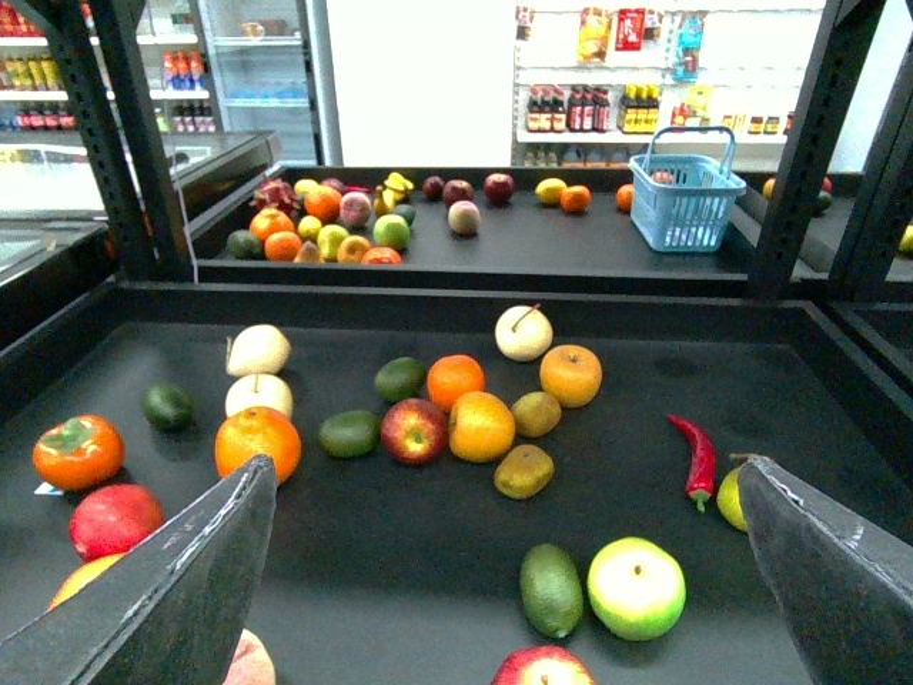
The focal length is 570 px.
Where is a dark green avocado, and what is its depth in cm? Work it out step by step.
Position in the image: (552, 588)
Opposite edges: (543, 544), (559, 638)
Apparent size = sqrt((559 - 543)^2 + (638 - 544)^2) = 95 px
Physical size ≈ 8.3 cm
Depth = focal length * physical size / apparent size = 570 * 8.3 / 95 = 49.8 cm
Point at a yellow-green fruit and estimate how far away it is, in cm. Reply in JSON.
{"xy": [728, 497], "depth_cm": 63.0}
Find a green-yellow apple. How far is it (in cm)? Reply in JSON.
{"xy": [638, 585], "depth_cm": 49.7}
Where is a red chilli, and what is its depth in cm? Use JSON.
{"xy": [698, 457], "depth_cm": 70.4}
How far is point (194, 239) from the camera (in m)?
1.317
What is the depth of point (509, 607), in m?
0.544
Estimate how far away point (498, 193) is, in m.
1.842
